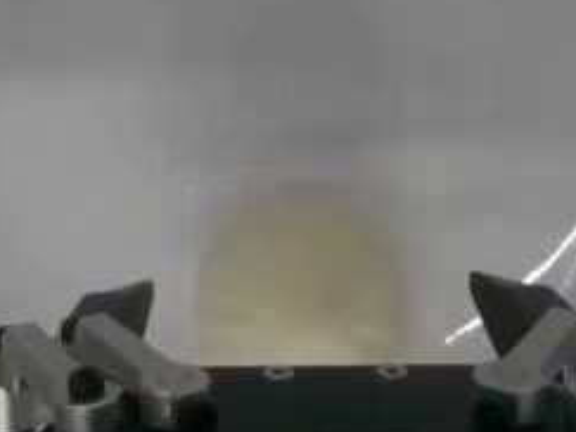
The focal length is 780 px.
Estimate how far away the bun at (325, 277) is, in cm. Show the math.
Physical size ≈ 8.3 cm
Edges: (197, 277), (404, 277)
Size in the image = 404 - 197 = 207 px
Distance = focal length * physical size / size in the image = 780 * 8.3 / 207 = 31.3 cm
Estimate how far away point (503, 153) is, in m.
0.319
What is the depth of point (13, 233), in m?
0.290
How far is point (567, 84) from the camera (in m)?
0.320
